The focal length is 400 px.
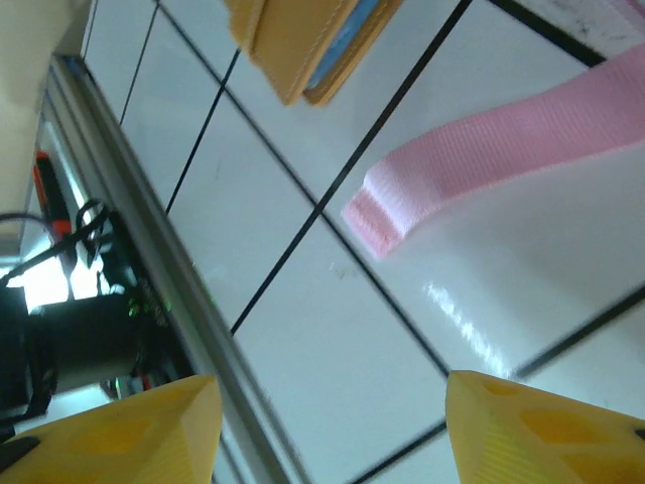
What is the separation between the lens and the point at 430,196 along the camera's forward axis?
0.14 metres

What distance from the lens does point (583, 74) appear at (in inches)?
4.38

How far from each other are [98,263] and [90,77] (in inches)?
6.56

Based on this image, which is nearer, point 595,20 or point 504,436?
point 504,436

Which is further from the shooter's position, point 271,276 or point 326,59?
point 271,276

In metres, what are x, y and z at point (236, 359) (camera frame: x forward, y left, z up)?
(0.229, 0.050, -0.065)

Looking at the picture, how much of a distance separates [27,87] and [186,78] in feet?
0.99

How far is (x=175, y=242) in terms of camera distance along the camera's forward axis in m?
0.27

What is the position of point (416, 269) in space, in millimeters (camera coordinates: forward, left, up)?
(149, -35, -9)

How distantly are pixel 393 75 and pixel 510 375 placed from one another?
11.5cm

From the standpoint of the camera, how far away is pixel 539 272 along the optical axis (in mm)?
121

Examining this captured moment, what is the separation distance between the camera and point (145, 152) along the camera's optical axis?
289mm

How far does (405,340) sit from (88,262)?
0.31 metres

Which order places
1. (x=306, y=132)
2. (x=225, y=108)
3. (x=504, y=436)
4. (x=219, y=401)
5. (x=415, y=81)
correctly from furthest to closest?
(x=225, y=108), (x=306, y=132), (x=415, y=81), (x=219, y=401), (x=504, y=436)

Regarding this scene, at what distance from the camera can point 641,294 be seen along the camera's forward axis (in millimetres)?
106

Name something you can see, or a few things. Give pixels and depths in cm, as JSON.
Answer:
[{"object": "pink strap", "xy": [474, 166], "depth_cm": 13.0}]

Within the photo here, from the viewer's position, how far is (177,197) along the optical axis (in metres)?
0.26

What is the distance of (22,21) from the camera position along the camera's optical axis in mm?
381
